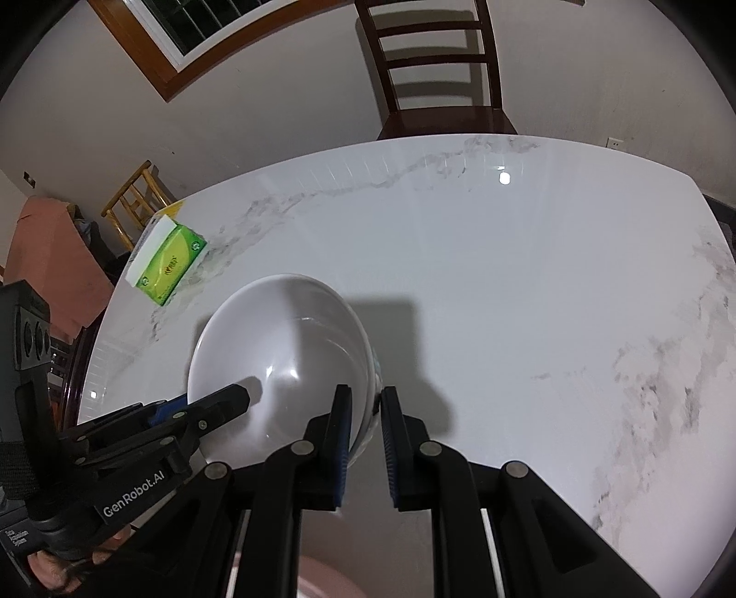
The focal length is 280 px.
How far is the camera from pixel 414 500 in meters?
0.065

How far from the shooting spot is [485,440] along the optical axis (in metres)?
0.185

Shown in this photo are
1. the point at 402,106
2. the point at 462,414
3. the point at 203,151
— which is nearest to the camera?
the point at 462,414

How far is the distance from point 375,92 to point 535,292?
2.955 ft

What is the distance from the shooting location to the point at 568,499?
139mm

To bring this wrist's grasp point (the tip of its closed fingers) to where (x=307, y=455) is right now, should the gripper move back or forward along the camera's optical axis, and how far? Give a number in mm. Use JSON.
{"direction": "back", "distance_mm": 55}

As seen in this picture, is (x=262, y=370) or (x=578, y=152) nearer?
(x=262, y=370)

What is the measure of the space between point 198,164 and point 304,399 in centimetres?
136.6

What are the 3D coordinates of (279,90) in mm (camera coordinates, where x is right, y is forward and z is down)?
(-293, 721, -801)

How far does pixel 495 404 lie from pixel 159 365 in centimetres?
43.2

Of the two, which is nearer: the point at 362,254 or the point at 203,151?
the point at 362,254

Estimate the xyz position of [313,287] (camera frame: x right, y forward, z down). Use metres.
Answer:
(-0.025, 0.139, -0.015)

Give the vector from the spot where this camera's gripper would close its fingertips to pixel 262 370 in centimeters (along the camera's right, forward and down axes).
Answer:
(-6.8, 4.9, -0.2)

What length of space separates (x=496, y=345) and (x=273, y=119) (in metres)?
1.093

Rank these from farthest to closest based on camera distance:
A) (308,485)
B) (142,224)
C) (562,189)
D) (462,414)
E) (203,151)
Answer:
(142,224), (203,151), (562,189), (462,414), (308,485)

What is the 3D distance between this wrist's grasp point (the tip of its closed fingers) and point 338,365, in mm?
42

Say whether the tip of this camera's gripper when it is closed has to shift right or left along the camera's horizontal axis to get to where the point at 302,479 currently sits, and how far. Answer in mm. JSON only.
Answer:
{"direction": "left", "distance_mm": 18}

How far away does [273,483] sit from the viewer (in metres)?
0.062

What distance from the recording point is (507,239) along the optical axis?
248 mm

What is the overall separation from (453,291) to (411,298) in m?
0.039

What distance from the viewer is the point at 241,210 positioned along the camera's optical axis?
1.386 feet

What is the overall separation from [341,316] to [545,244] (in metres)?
0.226

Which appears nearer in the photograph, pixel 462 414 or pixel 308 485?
pixel 308 485

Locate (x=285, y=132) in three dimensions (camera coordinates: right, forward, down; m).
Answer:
(-0.301, 0.892, -0.720)

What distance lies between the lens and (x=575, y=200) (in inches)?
9.42

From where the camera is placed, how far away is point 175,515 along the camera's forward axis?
0.150 ft

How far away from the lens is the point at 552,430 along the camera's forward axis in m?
0.169
